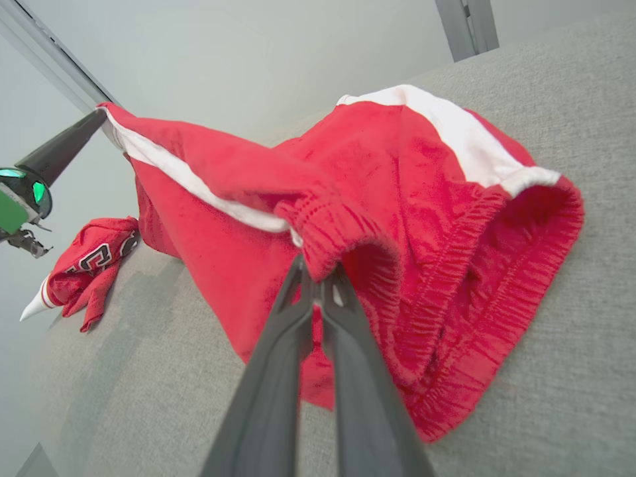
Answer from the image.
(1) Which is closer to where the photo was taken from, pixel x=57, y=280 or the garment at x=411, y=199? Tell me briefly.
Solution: The garment at x=411, y=199 is the nearer one.
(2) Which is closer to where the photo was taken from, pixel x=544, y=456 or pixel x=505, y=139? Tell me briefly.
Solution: Pixel x=544, y=456 is the nearer one.
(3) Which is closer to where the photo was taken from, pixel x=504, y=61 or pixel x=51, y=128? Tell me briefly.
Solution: Pixel x=504, y=61 is the nearer one.
